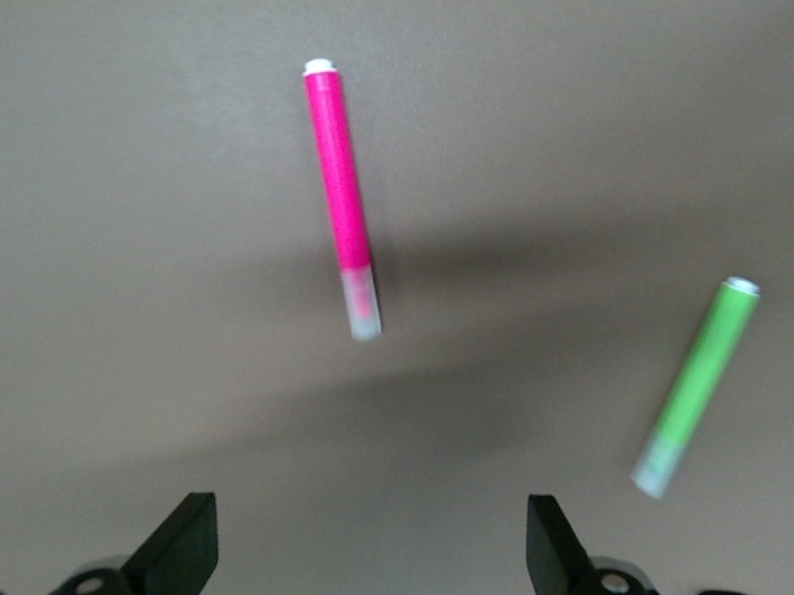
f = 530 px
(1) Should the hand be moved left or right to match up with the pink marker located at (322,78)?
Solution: left
